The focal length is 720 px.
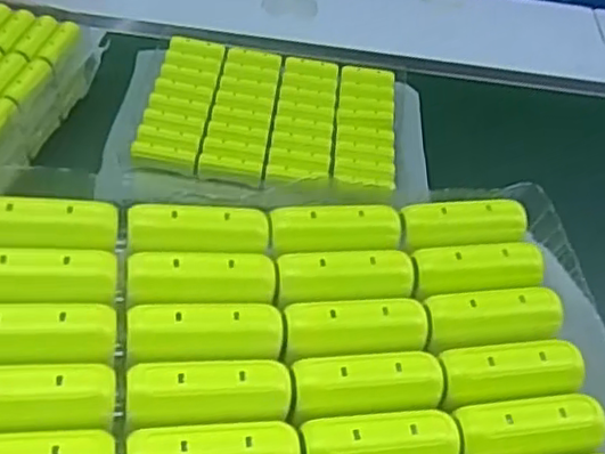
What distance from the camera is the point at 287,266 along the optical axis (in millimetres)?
392

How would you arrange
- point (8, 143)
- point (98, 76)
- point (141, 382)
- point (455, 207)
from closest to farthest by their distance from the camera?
1. point (141, 382)
2. point (455, 207)
3. point (8, 143)
4. point (98, 76)

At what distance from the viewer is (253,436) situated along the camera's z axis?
1.073 feet

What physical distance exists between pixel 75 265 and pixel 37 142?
0.624 meters

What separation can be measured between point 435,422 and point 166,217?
177 millimetres

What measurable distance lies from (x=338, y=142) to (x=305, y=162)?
0.217 feet

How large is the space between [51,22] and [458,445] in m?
0.832

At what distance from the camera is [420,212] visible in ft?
1.422

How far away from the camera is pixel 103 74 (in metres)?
1.066

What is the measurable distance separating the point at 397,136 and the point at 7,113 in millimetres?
482

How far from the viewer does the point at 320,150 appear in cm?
91.4

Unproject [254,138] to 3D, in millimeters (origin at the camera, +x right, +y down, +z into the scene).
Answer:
(-61, -112, 921)

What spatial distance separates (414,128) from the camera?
0.998 m

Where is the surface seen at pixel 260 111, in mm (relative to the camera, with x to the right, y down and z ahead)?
(-56, -153, 960)

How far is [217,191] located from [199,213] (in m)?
0.483

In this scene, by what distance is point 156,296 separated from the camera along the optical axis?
366 millimetres

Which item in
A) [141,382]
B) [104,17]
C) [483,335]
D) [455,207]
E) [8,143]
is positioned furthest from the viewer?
[104,17]

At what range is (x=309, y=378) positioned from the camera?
0.354m

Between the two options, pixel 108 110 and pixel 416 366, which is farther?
pixel 108 110

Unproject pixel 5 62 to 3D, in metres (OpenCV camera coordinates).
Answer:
(-0.368, -0.204, 0.909)

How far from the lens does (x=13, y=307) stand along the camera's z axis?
0.339 m

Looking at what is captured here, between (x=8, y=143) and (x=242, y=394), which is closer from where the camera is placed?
(x=242, y=394)

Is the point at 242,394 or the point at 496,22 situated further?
the point at 496,22
